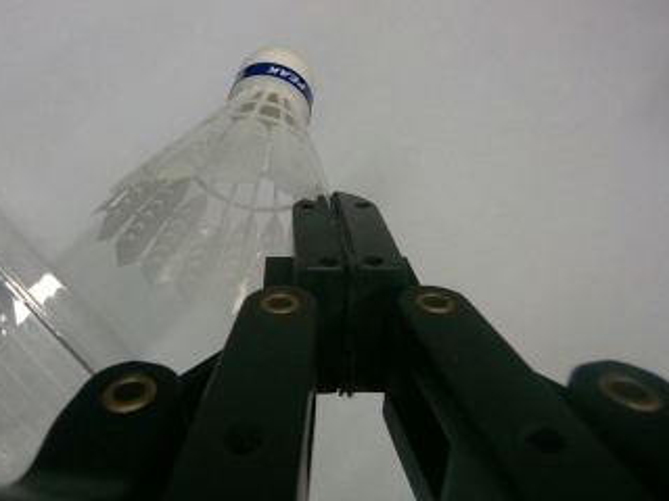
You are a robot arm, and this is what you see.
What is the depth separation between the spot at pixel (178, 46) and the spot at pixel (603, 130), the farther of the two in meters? about 0.039 m
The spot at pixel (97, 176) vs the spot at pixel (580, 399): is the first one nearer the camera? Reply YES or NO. NO
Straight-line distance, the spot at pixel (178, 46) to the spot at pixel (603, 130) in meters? about 0.250 m
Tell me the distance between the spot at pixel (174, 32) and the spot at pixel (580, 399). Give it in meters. about 0.259 m
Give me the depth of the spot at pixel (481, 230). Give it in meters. about 0.248 m
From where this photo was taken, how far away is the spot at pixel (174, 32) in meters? about 0.243 m
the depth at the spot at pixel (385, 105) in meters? about 0.257 m
